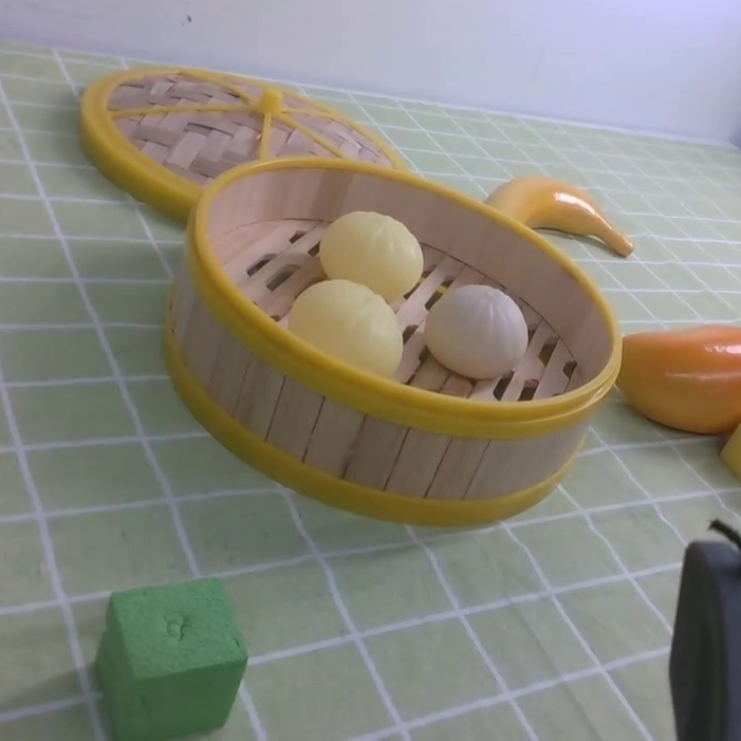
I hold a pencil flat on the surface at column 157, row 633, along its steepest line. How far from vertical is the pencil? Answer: ~88 degrees
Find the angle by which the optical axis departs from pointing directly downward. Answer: ~56 degrees
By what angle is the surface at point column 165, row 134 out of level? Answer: ~15 degrees
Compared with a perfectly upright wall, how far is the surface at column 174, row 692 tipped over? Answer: ~7 degrees
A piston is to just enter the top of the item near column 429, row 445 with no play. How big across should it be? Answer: ~20 centimetres
